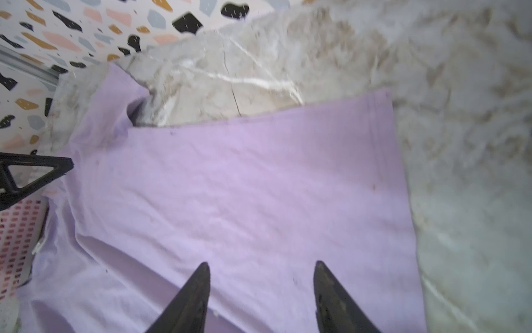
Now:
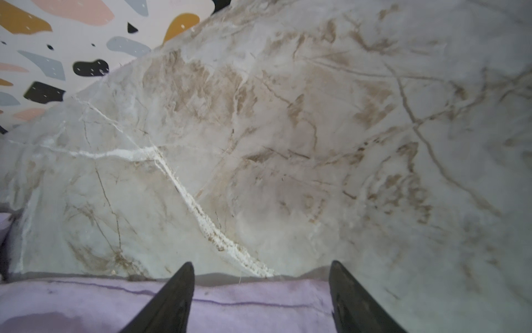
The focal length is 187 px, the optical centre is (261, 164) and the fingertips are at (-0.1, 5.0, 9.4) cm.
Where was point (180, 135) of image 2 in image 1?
[318, 77]
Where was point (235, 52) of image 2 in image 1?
[385, 19]
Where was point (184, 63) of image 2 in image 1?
[331, 21]
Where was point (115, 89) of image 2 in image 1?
[259, 31]
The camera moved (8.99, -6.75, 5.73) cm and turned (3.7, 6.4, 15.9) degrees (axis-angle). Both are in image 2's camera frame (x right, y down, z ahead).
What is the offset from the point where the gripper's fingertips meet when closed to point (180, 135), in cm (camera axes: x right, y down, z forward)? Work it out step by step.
Same point in image 1: (318, 77)
Lens distortion: small
With the camera's turn undone = (318, 77) rotated by (-3.7, -6.4, -15.9) degrees = (272, 84)
Disparity in x = 272 - 180 = 92 px
Pixels from centre = 272 - 261 = 11 px
Depth = (focal length * move right - pixels from centre * move ahead) / disparity = (187 * 8.99 - 11 * 5.73) / 92 = (1681.13 - 63.03) / 92 = 1618.1 / 92 = 17.6 cm
Right of the camera: about -7.7 cm
Down from the camera: about -2.6 cm
Offset = (right, down, depth) - fingertips = (-7.7, -2.6, 17.6) - (-0.1, 5.0, 9.4) = (-7.6, -7.6, 8.2) cm
Is that point where the fingertips would close? no
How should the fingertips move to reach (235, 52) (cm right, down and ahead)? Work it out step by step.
Same point in image 1: (385, 19)
Lens distortion: small
With the camera's turn undone = (385, 19) rotated by (-3.7, -6.4, -15.9) degrees = (315, 22)
Disparity in x = 315 - 235 = 80 px
Pixels from centre = 315 - 261 = 54 px
Depth = (focal length * move right - pixels from centre * move ahead) / disparity = (187 * 8.99 - 54 * 5.73) / 80 = (1681.13 - 309.42) / 80 = 1371.71 / 80 = 17.1 cm
Right of the camera: about -2.4 cm
Down from the camera: about -9.7 cm
Offset = (right, down, depth) - fingertips = (-2.4, -9.7, 17.1) - (-0.1, 5.0, 9.4) = (-2.3, -14.7, 7.7) cm
Is that point where the fingertips would close? no
